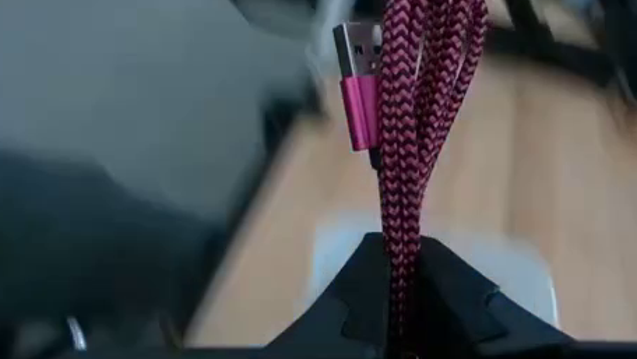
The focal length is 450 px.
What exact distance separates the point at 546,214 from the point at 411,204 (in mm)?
336

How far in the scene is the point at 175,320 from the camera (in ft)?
0.905

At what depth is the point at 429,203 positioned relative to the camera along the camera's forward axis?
14.73 inches

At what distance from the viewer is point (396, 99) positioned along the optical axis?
8.7 centimetres

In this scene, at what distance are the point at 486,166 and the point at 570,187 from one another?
0.255 ft

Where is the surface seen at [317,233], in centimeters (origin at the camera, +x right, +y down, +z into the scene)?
(0.0, 4.2, 35.1)

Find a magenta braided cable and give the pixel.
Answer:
(412, 115)

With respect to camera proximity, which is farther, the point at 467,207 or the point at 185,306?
the point at 467,207

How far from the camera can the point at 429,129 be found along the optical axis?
0.091 meters

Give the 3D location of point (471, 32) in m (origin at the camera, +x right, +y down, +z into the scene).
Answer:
(0.033, -0.031, 0.094)

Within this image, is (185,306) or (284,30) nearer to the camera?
(185,306)

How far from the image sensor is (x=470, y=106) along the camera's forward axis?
45.0cm

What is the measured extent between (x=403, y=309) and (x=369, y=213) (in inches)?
10.93

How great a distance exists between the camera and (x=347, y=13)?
462 mm

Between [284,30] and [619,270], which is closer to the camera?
[619,270]

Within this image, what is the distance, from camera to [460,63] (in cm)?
9.4

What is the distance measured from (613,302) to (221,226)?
30.4cm

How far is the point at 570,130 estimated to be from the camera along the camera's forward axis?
0.437 m
